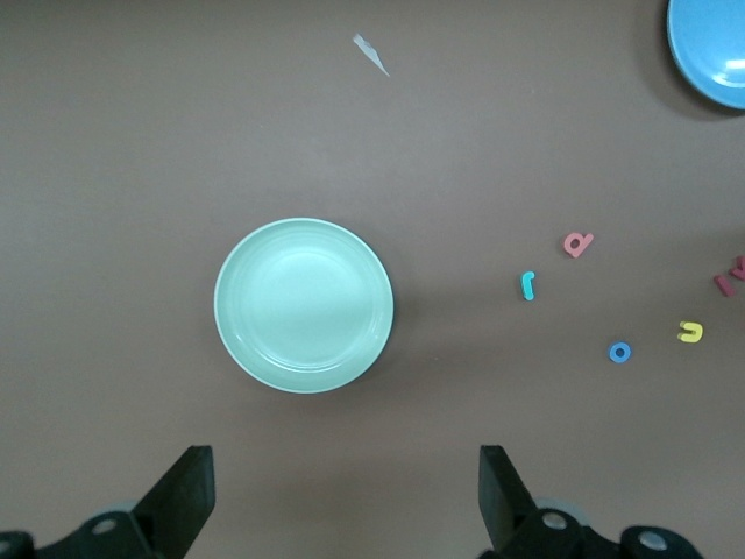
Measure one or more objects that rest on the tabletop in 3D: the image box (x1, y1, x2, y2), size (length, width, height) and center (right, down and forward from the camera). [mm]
mint green plate: [214, 218, 393, 394]; [191, 191, 24]; [-76, 30, 513] mm

